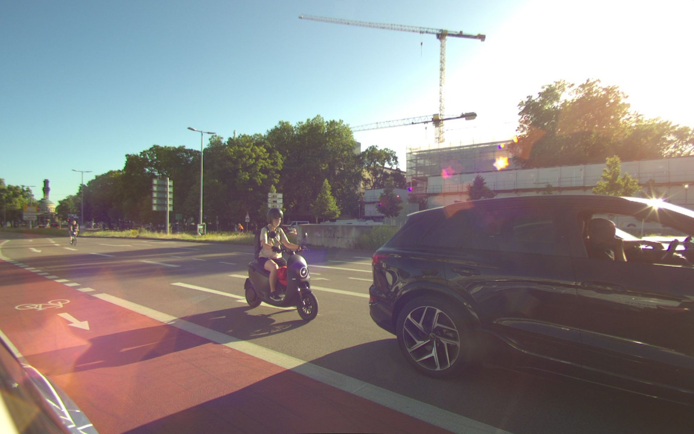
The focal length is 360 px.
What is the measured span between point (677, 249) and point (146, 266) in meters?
13.5

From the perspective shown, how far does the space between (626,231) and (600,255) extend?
126 cm

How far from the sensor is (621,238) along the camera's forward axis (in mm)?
3322

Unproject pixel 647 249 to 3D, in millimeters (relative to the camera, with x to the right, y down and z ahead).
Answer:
(3034, 318, 3578)

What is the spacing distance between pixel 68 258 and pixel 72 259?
1.89 ft

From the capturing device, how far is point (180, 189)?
7682cm

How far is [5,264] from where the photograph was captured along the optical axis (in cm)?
1355

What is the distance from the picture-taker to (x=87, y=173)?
49199 mm

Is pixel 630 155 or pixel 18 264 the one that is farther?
pixel 630 155

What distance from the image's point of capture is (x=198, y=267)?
1184cm

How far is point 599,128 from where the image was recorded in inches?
1838

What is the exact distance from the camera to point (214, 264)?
1271 centimetres

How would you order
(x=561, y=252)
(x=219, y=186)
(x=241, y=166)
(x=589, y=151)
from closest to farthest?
(x=561, y=252)
(x=589, y=151)
(x=219, y=186)
(x=241, y=166)

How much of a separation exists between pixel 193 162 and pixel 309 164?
25222 millimetres

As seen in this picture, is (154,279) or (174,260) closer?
(154,279)

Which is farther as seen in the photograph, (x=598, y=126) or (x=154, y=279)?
(x=598, y=126)

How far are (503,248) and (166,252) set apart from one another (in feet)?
59.4

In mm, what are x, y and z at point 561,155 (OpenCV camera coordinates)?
(33206, -8799, 54368)

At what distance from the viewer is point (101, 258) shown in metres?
15.8

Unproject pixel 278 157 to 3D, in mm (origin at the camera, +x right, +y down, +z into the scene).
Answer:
(-12135, -10937, 69057)

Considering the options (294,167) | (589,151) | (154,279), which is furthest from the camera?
(294,167)

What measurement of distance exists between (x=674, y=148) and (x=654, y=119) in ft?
20.1

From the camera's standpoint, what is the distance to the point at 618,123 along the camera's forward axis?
45182 mm
